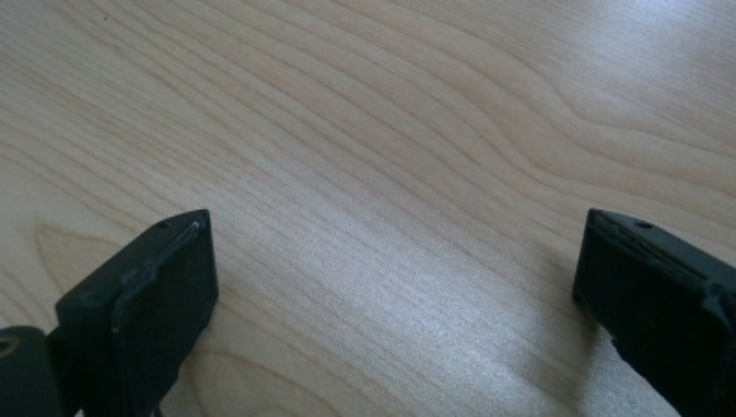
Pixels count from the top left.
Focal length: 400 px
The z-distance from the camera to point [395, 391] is 9 cm.
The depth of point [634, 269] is 7 cm.
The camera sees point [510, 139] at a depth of 12 cm.
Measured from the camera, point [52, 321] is 10 cm away.
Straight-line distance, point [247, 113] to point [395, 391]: 9 cm.
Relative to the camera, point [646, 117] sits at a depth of 13 cm.
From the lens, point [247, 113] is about 13 cm away.
